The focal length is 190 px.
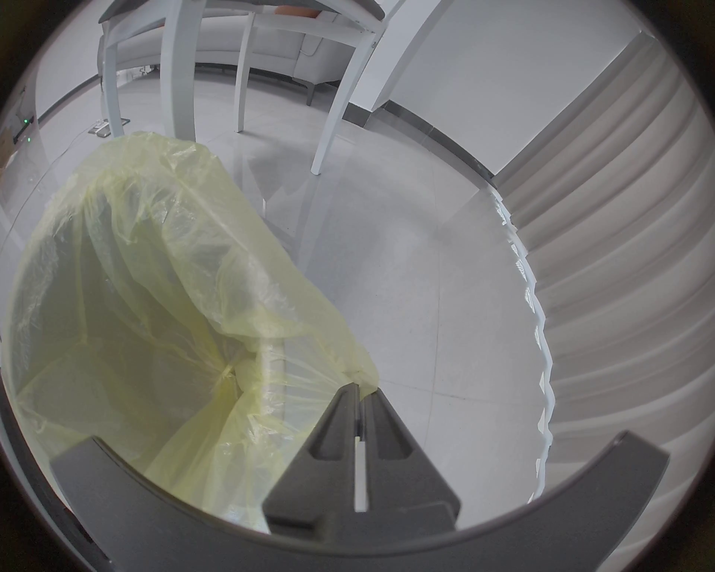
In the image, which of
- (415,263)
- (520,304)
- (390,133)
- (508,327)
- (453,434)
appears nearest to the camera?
(453,434)

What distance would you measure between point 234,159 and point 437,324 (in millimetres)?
696

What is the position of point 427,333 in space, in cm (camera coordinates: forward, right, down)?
(42.4, 16.3, 10.9)

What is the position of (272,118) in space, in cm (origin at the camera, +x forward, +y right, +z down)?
(57.0, -33.5, -65.7)

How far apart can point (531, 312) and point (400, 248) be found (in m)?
0.82

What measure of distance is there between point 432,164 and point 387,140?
0.987 feet

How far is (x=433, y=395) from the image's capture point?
0.36 m

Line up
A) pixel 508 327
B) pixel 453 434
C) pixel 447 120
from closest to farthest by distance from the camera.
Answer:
pixel 453 434, pixel 508 327, pixel 447 120

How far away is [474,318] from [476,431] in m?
0.32

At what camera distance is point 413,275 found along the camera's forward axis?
1.593ft

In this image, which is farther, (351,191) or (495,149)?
(495,149)

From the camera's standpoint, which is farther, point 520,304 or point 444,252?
point 520,304

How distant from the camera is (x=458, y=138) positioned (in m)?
1.21

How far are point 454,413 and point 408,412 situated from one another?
136mm

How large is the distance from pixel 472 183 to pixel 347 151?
103.5cm

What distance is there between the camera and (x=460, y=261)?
0.61 m

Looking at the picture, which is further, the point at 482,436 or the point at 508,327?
the point at 508,327

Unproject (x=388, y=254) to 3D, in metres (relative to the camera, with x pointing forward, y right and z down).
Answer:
(0.480, 0.081, -0.080)

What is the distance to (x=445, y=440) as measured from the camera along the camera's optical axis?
12.79 inches

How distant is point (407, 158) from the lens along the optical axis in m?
0.84

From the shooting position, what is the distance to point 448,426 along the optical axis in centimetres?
34.3

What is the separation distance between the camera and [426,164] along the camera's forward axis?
91.2cm

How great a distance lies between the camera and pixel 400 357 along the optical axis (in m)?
0.37
